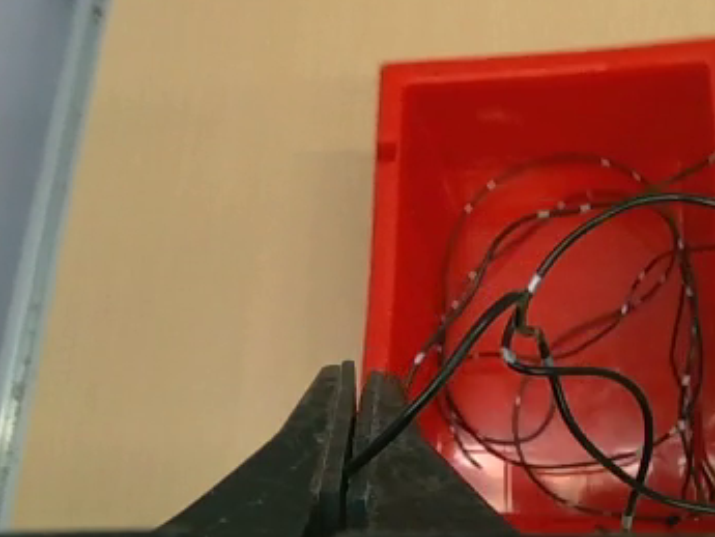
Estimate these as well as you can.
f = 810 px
Camera-wise, pixel 307,461 or pixel 251,301, which is closer?
pixel 307,461
Okay, pixel 289,173 versus pixel 556,388: which one's closer to the camera?
pixel 556,388
Let me know whether pixel 353,110 is farther from the camera than 20 cm.
yep
Does pixel 164,341 fall at a range of less than 15 cm from the camera?
nope
How much distance separates the camera from pixel 177,490 (cm)? Number only.
34.8
Could you work out the distance between pixel 353,110 and pixel 177,490 (cm)? Number only.
18.7
How far is pixel 307,461 to pixel 164,341 (cm)? Number only.
28.6
